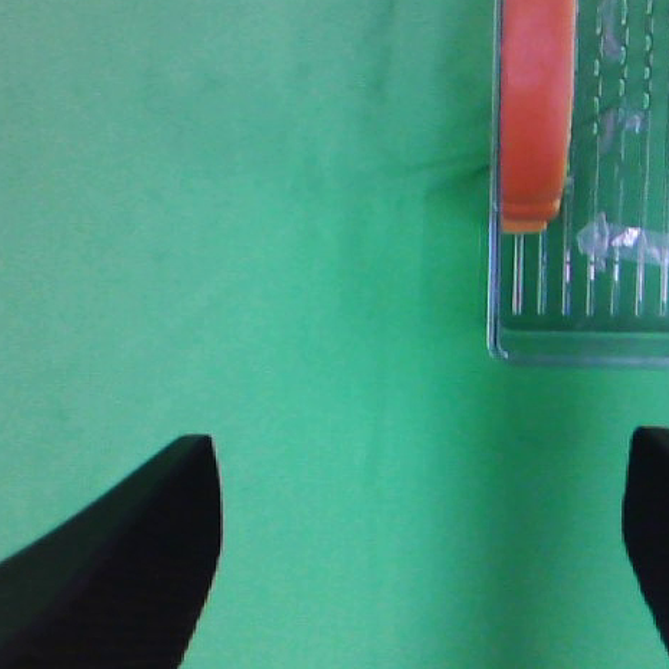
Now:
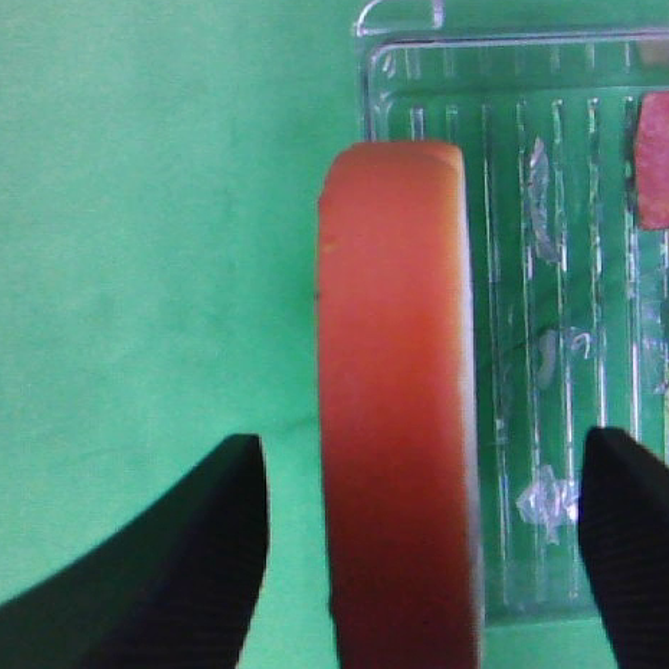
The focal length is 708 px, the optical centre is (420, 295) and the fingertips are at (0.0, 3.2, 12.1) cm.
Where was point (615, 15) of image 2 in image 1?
out of view
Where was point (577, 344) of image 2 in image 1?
[630, 123]
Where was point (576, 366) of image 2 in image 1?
[628, 139]
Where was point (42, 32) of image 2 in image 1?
out of view
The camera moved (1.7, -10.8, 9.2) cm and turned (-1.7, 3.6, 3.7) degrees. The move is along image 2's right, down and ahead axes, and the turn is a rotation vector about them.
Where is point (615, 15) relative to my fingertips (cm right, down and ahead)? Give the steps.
In image 1: out of view, so can't triangulate
Depth ~ 21.9 cm
Right of the camera = (x - centre x) * depth / focal length = (615 - 420) * 21.9 / 708 = 6.0 cm
Down from the camera = (y - centre y) * depth / focal length = (15 - 295) * 21.9 / 708 = -8.7 cm
Offset = (right, down, depth) - fingertips = (6.0, -8.7, 21.9) - (0.0, 3.2, 12.1) = (6.0, -11.9, 9.8) cm
Between the fingers? no
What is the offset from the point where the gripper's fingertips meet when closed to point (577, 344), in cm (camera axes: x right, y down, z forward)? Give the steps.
In image 1: (630, 123)
Lens distortion: small
Corrected for the turn = (630, 123) rotated by (1.7, -3.6, -3.7) degrees = (572, 92)
Shift in y = 92 - 344 = -252 px
Pixels from centre = 92 - 295 = -203 px
Depth = (focal length * move down - pixels from centre * move ahead) / shift = (708 * (-10.8) - (-203) * 9.2) / (-252) = (-7646.4 - (-1867.6)) / (-252) = -5778.8 / (-252) = 22.9 cm
Right of the camera = (x - centre x) * depth / focal length = (577 - 420) * 22.9 / 708 = 5.1 cm
Down from the camera = (y - centre y) * depth / focal length = (344 - 295) * 22.9 / 708 = 1.6 cm
Offset = (right, down, depth) - fingertips = (5.1, 1.6, 22.9) - (0.0, 3.2, 12.1) = (5.1, -1.6, 10.8) cm
Between the fingers? no
